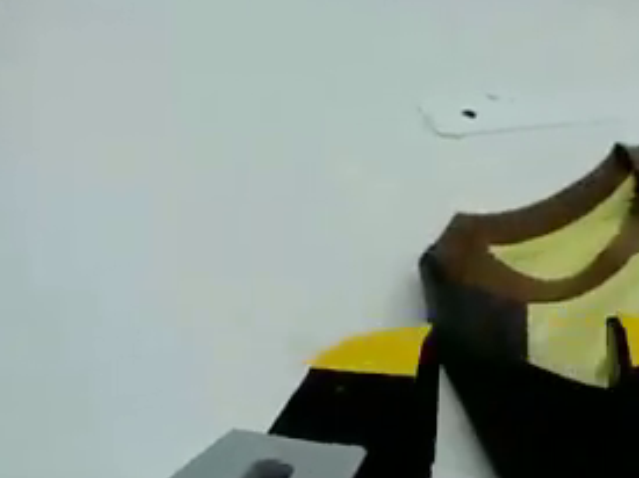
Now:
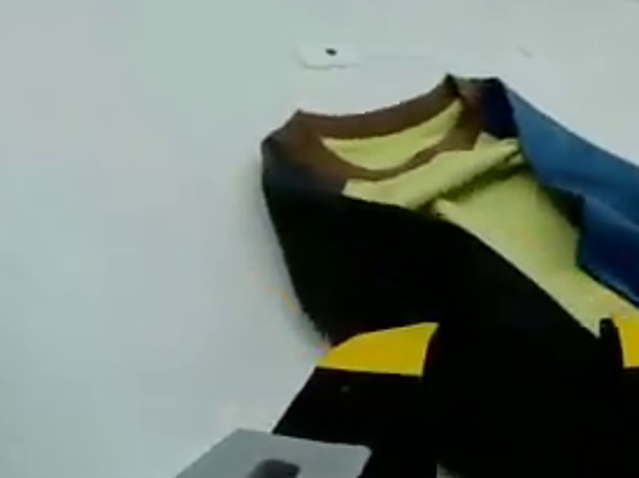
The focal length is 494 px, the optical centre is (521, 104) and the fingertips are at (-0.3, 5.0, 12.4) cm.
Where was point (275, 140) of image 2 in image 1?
[434, 258]
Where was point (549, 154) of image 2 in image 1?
out of view
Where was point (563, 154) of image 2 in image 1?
out of view
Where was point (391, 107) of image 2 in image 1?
[560, 193]
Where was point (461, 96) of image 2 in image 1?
[635, 170]
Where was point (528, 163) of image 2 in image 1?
out of view
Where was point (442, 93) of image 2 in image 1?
[612, 167]
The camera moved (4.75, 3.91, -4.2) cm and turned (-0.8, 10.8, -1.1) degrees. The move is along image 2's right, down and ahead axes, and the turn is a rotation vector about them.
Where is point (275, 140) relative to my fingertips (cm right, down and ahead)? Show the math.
In image 1: (434, 258)
Lens distortion: noticeable, but triangulation still works here
Without the rotation = (434, 258) rotated by (0.8, -10.8, 1.1) degrees = (331, 256)
Shift in y = 256 - 140 = 116 px
Pixels from centre = 256 - 104 = 152 px
Depth = (focal length * move down - pixels from centre * move ahead) / shift = (494 * 3.91 - 152 * (-4.2)) / 116 = (1931.54 - (-638.4)) / 116 = 2569.94 / 116 = 22.2 cm
Right of the camera ≈ -12.2 cm
Down from the camera ≈ 1.8 cm
From the fingertips = (right, down, depth) - fingertips = (-12.2, 1.8, 22.2) - (-0.3, 5.0, 12.4) = (-11.9, -3.2, 9.8) cm
Between the fingers? no
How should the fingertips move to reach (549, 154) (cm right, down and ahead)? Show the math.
In image 1: out of view, so can't triangulate
Depth ≈ 30.5 cm
Right of the camera = (x - centre x) * depth / focal length = (549 - 521) * 30.5 / 494 = 1.7 cm
Down from the camera = (y - centre y) * depth / focal length = (154 - 104) * 30.5 / 494 = 3.1 cm
From the fingertips = (right, down, depth) - fingertips = (1.7, 3.1, 30.5) - (-0.3, 5.0, 12.4) = (2.0, -1.9, 18.1) cm
Between the fingers? no
